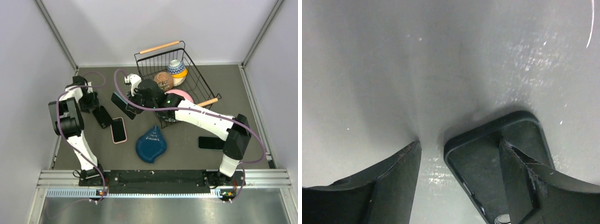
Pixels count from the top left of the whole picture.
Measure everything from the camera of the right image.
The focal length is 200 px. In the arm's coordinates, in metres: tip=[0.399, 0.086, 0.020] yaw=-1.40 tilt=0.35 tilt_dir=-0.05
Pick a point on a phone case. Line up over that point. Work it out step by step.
Phone case: at (480, 170)
Going straight down, the gripper lands at: (459, 145)
Offset right in the image ≈ 0.017 m
Offset up in the image ≈ -0.025 m
Image right, in the arm's axes = (cos(yaw), sin(yaw)) = (cos(-1.40), sin(-1.40)) = (0.170, -0.985)
Image up, in the arm's axes = (-sin(yaw), cos(yaw)) = (0.985, 0.170)
Move = offset right · image right + offset up · image up = 0.017 · (0.170, -0.985) + (-0.025) · (0.985, 0.170) = (-0.022, -0.021) m
New position = tip + move = (0.399, 0.086) + (-0.022, -0.021) = (0.377, 0.065) m
Length of the move = √((-0.022)² + (-0.021)²) = 0.030 m
Lined up before the move (within 0.02 m)? 0.030 ≥ 0.02, so no
